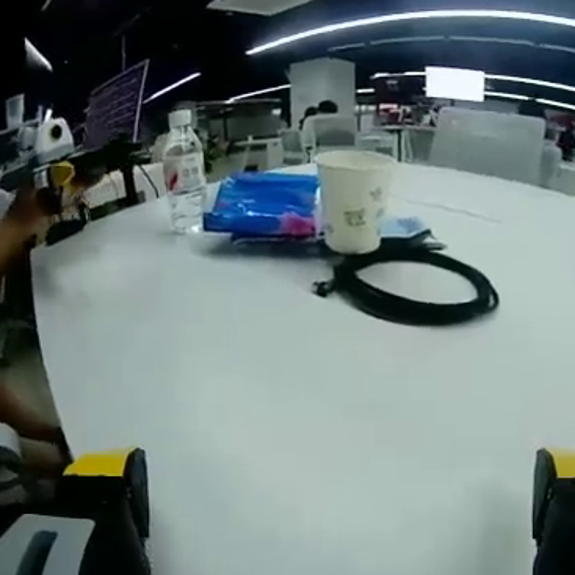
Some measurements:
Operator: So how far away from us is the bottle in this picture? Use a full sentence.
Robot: The bottle lies at roughly 38.1 centimetres from the camera.
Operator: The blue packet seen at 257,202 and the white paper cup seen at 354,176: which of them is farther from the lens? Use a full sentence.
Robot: Comparing the white paper cup seen at 354,176 and the blue packet seen at 257,202, the more distant object is the blue packet.
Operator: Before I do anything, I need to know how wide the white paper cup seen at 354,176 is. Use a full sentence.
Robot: The white paper cup seen at 354,176 is roughly 5.5 centimetres across.
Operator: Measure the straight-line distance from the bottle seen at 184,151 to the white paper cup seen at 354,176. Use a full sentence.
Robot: Going straight from the bottle seen at 184,151 to the white paper cup seen at 354,176 covers 27.3 centimetres.
